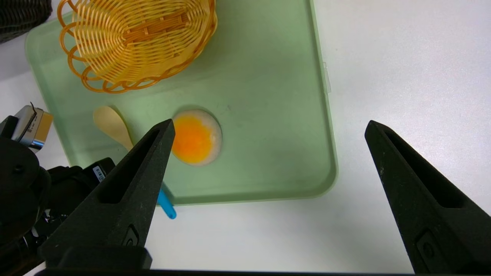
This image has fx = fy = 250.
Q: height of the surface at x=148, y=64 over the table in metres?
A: 0.024 m.
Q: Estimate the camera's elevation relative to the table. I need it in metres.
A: 0.270 m.
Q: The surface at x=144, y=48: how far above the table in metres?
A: 0.019 m.
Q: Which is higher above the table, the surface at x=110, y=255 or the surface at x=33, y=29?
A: The surface at x=110, y=255.
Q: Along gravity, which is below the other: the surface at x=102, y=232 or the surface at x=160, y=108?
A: The surface at x=160, y=108.
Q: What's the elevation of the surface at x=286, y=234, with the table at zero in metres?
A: 0.000 m.
